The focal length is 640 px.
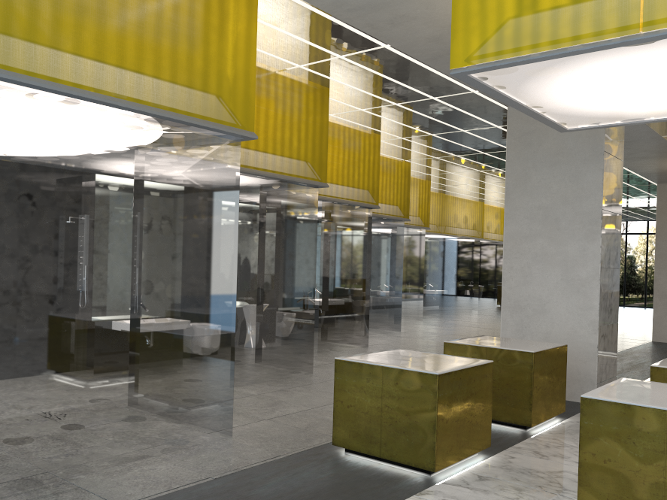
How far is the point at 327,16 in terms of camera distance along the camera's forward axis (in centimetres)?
975

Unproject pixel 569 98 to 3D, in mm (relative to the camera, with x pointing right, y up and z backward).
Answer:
(2486, 1632, -7695)

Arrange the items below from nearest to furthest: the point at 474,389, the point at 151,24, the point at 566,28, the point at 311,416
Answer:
the point at 566,28 < the point at 151,24 < the point at 474,389 < the point at 311,416

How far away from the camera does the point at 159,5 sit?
272 inches

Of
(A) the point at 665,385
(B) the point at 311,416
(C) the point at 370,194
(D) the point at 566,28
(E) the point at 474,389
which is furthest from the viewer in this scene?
(C) the point at 370,194

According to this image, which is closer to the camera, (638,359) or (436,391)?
(436,391)

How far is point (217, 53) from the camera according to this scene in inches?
303

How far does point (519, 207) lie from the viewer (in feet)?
42.6

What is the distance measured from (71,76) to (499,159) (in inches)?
736

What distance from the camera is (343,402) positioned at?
306 inches

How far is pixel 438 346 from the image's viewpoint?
19.5 meters

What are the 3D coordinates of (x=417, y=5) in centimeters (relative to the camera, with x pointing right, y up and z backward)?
(96, 288, -803)

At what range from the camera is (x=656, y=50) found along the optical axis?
6.09 metres

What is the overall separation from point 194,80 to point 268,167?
461cm

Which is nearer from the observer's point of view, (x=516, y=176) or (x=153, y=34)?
(x=153, y=34)

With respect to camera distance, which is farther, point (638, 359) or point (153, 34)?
point (638, 359)

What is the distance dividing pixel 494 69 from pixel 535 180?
267 inches

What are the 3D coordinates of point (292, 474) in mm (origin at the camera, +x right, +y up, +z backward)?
(-456, -2413, -6925)

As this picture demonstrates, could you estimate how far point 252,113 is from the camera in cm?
825

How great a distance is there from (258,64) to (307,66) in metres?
0.94

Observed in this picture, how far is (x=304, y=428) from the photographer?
892cm

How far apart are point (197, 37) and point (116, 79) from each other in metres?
1.37

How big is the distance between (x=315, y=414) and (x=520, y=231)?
221 inches
